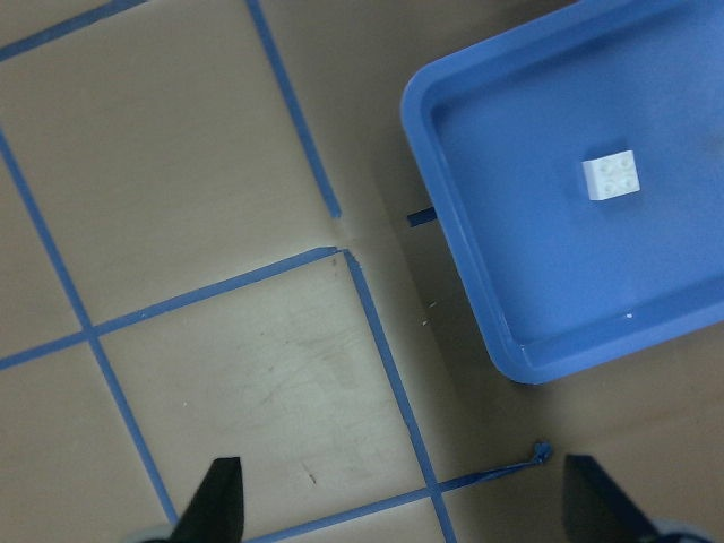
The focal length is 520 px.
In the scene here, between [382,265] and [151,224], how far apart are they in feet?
0.656

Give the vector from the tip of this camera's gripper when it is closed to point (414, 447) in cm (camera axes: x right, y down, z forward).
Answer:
(3.2, 9.9, 31.2)

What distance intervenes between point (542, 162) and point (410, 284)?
0.147 metres

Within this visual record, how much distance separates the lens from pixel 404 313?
0.453m

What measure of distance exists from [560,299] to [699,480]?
214 millimetres

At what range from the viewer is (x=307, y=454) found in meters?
0.476

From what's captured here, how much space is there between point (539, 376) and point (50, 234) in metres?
0.428

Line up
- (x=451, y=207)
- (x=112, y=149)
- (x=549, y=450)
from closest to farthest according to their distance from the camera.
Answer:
(x=451, y=207)
(x=112, y=149)
(x=549, y=450)

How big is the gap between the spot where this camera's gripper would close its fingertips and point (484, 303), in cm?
27.2

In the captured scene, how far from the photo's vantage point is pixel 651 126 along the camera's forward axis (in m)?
0.420

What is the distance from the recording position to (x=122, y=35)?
421 mm

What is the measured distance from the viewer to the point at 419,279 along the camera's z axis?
447 mm

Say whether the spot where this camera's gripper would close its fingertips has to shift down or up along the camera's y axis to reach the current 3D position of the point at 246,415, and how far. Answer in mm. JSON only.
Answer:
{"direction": "down", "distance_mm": 70}

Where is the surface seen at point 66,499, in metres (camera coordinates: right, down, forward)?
(-0.281, 0.212, 0.490)

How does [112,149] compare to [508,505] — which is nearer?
[112,149]

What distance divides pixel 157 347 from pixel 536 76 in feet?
1.285

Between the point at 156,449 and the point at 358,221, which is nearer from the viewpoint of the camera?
the point at 358,221

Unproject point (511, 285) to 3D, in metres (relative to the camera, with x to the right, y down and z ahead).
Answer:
(0.124, 0.010, 0.445)

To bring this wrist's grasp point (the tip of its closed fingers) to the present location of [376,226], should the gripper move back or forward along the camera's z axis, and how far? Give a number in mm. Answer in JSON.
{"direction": "forward", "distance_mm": 281}

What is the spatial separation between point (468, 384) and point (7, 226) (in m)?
0.422

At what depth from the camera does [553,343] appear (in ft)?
1.464

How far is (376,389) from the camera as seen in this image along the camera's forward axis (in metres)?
0.464

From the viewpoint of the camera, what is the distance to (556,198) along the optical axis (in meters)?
0.432

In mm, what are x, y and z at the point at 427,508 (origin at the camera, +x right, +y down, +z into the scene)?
(57, 216, 482)

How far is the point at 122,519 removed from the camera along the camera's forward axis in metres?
0.492

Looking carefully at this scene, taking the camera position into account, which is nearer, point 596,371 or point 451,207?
point 451,207

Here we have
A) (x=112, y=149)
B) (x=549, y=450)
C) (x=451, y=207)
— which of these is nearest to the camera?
(x=451, y=207)
